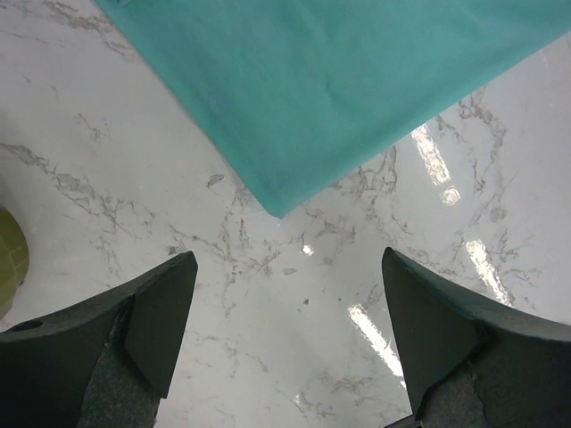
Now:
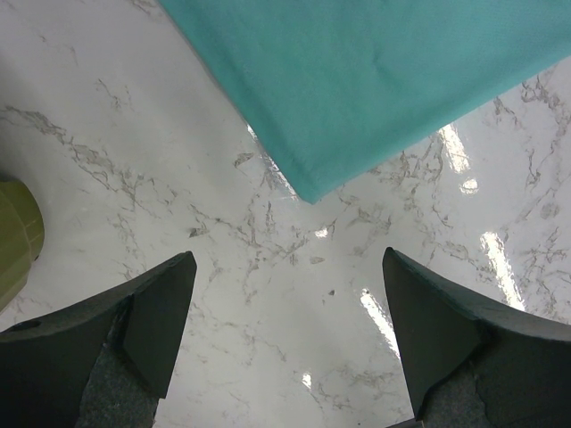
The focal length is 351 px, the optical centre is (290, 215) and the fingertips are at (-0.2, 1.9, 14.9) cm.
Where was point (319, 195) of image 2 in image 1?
[287, 210]
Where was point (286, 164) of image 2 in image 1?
[255, 183]
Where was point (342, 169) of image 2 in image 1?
[305, 186]
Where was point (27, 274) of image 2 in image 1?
[12, 298]
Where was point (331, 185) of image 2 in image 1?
[297, 201]
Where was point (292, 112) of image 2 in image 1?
[257, 136]
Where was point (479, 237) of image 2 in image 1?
[437, 242]
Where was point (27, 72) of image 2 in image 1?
[12, 110]
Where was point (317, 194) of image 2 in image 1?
[284, 209]
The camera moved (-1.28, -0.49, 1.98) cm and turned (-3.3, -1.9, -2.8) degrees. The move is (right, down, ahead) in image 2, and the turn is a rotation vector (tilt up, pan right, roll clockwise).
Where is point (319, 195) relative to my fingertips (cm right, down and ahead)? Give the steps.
In image 1: (287, 210)
Lens distortion: small
Without the rotation = (287, 210) rotated by (3.3, 1.9, 2.8) degrees = (299, 190)
Disparity in x = 299 - 319 = -20 px
Pixels from centre = 299 - 290 = 9 px
Depth = (focal length * move right - pixels from centre * move ahead) / disparity = (351 * (-1.28) - 9 * 1.98) / (-20) = (-449.28 - 17.82) / (-20) = -467.1 / (-20) = 23.4 cm
Right of the camera = (x - centre x) * depth / focal length = (319 - 290) * 23.4 / 351 = 1.9 cm
Down from the camera = (y - centre y) * depth / focal length = (195 - 215) * 23.4 / 351 = -1.3 cm
Offset = (right, down, depth) - fingertips = (1.9, -1.3, 23.4) - (-0.2, 1.9, 14.9) = (2.1, -3.2, 8.5) cm
Would closing now pinch that exact spot? no
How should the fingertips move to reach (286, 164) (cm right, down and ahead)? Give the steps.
In image 1: (255, 183)
Lens distortion: small, but the shift is too small to rely on once the turn is undone
Depth ≈ 21.9 cm
Right of the camera = (x - centre x) * depth / focal length = (286 - 290) * 21.9 / 351 = -0.2 cm
Down from the camera = (y - centre y) * depth / focal length = (164 - 215) * 21.9 / 351 = -3.2 cm
Offset = (right, down, depth) - fingertips = (-0.2, -3.2, 21.9) - (-0.2, 1.9, 14.9) = (0.0, -5.1, 7.0) cm
Would closing now pinch that exact spot? no
